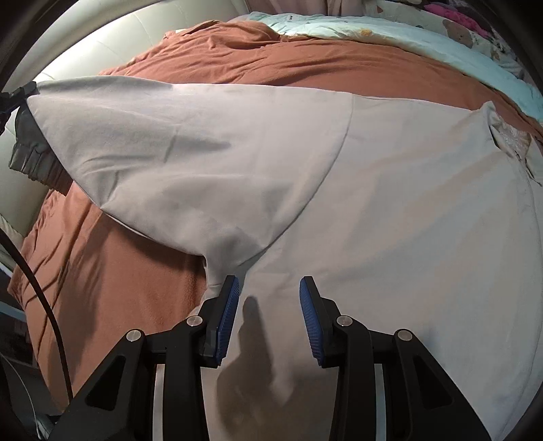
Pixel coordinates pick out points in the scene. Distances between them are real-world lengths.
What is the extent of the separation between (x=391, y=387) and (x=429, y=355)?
0.061 feet

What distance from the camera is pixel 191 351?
0.061 meters

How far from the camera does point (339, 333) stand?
0.072 metres

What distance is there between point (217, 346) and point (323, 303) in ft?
0.167

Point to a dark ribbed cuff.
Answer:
(34, 156)

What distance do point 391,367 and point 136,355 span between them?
0.095m

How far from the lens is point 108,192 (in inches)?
6.43

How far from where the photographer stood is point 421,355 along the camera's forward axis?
52 mm

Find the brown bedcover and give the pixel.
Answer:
[119,271]

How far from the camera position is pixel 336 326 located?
74mm

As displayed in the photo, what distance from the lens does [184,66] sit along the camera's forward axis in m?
0.402

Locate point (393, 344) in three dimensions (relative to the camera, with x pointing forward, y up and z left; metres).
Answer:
(0.062, -0.044, -0.049)

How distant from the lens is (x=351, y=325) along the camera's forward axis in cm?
7.3

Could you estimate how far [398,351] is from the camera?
0.186 feet

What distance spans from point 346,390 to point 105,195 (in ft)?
0.772

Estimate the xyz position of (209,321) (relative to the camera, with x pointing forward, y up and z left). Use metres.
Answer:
(0.075, -0.036, 0.023)
